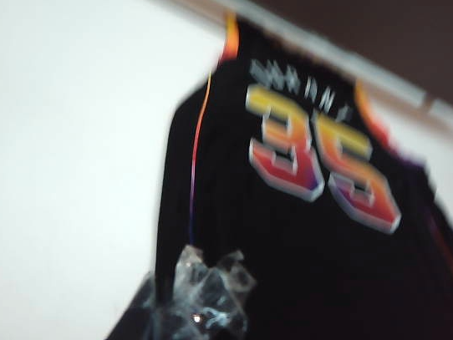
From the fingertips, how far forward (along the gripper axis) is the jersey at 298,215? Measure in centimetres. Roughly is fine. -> The approach depth from the fingertips to the jersey at 298,215 is about 23 centimetres.
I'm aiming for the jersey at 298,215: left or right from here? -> For alignment with the jersey at 298,215, the direction of travel is right.
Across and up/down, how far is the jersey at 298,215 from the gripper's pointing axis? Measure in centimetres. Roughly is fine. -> To center the jersey at 298,215 on the tool axis, the gripper moves 11 centimetres right and 17 centimetres down.
